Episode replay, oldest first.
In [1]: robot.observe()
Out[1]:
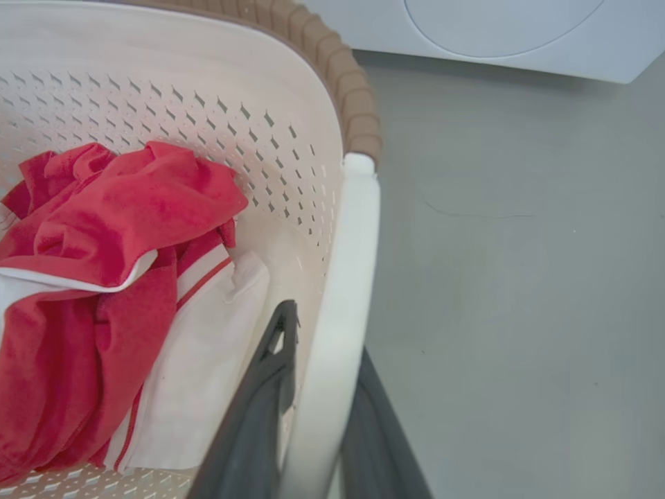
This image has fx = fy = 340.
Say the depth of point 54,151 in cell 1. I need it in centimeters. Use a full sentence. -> Measured from the camera, point 54,151 in cell 1 is 20.5 centimeters away.
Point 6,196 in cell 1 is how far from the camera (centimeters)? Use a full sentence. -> Point 6,196 in cell 1 has a depth from the camera of 20.5 centimeters.
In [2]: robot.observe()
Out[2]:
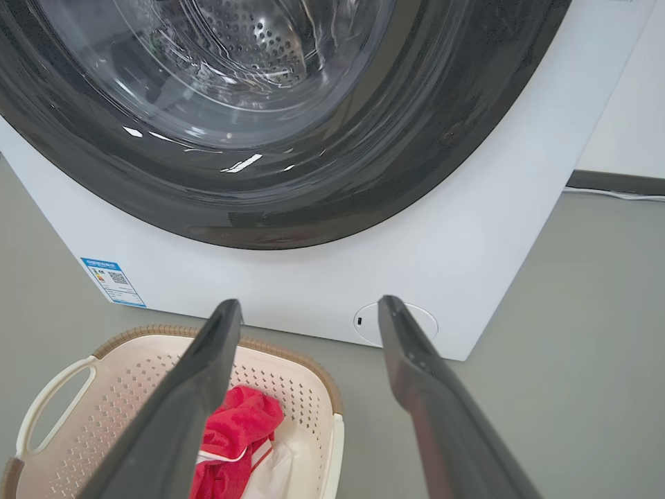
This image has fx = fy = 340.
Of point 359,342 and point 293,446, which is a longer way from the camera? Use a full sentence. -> Between point 293,446 and point 359,342, the one that lies farther from the camera is point 359,342.
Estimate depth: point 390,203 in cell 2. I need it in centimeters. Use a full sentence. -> Point 390,203 in cell 2 is at a depth of 34.4 centimeters.
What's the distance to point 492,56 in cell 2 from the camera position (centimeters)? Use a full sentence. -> The distance between the lens and point 492,56 in cell 2 is 25.1 centimeters.
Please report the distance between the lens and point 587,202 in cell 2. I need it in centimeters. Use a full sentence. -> Along the camera's viewing axis, point 587,202 in cell 2 is 89.5 centimeters out.
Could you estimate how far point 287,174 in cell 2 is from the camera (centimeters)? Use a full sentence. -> The range from the camera to point 287,174 in cell 2 is 34.4 centimeters.
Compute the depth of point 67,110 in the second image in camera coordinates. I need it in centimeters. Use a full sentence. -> The scene depth at point 67,110 in the second image is 32.6 centimeters.
